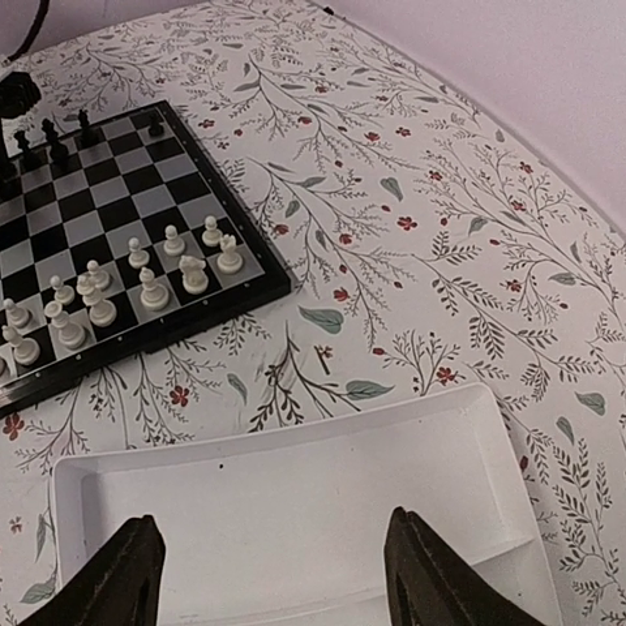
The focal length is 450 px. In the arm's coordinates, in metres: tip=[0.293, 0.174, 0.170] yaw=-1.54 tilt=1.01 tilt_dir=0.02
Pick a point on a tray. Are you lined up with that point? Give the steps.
Tray: at (290, 507)
Spot straight below the gripper: (266, 553)
Gap right in the image ≈ 0.015 m
Gap up in the image ≈ 0.027 m
Image right, in the arm's axes = (cos(yaw), sin(yaw)) = (cos(-1.54), sin(-1.54)) = (0.031, -1.000)
Image up, in the arm's axes = (-sin(yaw), cos(yaw)) = (1.000, 0.031)
Move = gap right × image right + gap up × image up = 0.015 × (0.031, -1.000) + 0.027 × (1.000, 0.031) = (0.027, -0.014) m
Target = tip + move = (0.293, 0.174) + (0.027, -0.014) = (0.320, 0.160) m
Distance to move = √(0.027² + (-0.014)²) = 0.030 m
Lined up (within 0.02 m)? 0.030 ≥ 0.02, so no
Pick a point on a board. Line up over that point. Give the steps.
Board: at (224, 305)
Spot straight below the gripper: (266, 553)
Gap right in the image ≈ -0.026 m
Gap up in the image ≈ 0.160 m
Image right, in the arm's axes = (cos(yaw), sin(yaw)) = (cos(-1.54), sin(-1.54)) = (0.031, -1.000)
Image up, in the arm's axes = (-sin(yaw), cos(yaw)) = (1.000, 0.031)
Move = gap right × image right + gap up × image up = -0.026 × (0.031, -1.000) + 0.160 × (1.000, 0.031) = (0.159, 0.031) m
Target = tip + move = (0.293, 0.174) + (0.159, 0.031) = (0.452, 0.205) m
Distance to move = √(0.159² + 0.031²) = 0.162 m
Lined up before moving (within 0.02 m)? 0.162 ≥ 0.02, so no
